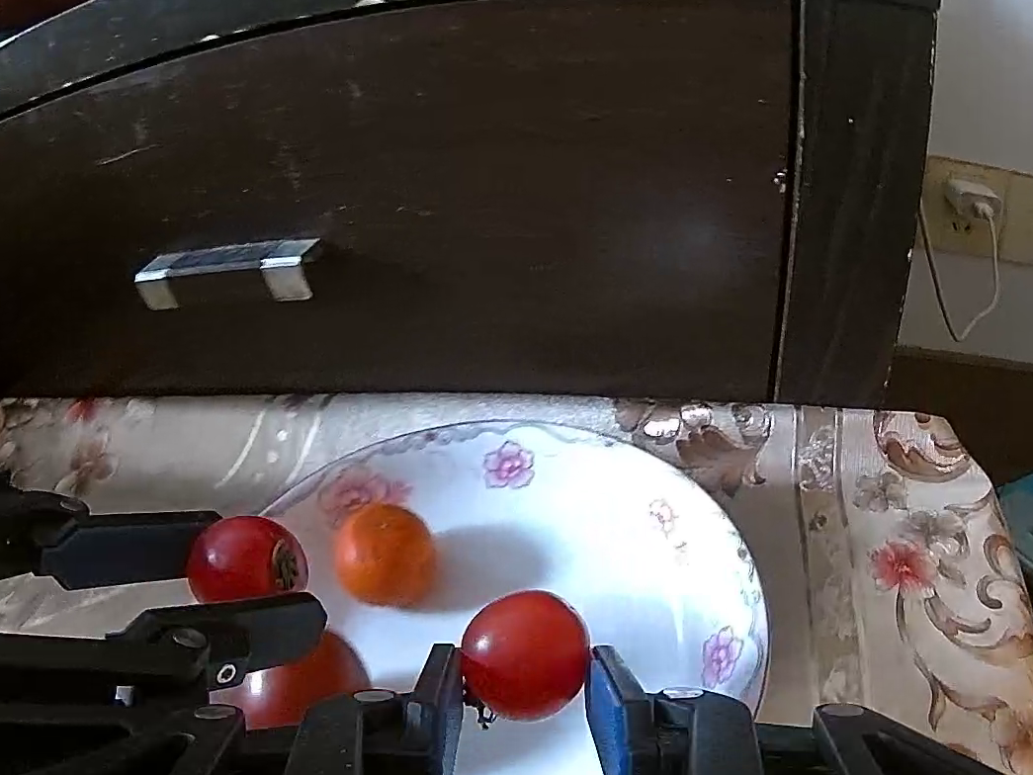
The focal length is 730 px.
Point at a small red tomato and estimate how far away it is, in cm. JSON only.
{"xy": [523, 646], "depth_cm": 13.6}
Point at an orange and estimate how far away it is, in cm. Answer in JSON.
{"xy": [386, 558], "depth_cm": 23.5}
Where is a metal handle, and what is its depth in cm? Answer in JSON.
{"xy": [172, 281], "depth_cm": 28.6}
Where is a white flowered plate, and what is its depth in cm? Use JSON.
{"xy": [572, 513], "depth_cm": 25.8}
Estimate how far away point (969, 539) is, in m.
0.240
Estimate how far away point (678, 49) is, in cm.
20.4
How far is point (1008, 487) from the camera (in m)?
0.640
